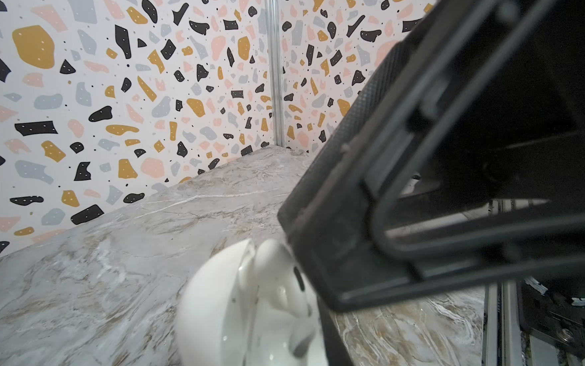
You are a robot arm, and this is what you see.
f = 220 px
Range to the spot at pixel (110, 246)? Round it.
42 cm
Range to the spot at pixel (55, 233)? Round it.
48 cm
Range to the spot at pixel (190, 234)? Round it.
45 cm
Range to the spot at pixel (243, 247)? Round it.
8 cm
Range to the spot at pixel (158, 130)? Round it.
60 cm
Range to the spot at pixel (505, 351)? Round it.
27 cm
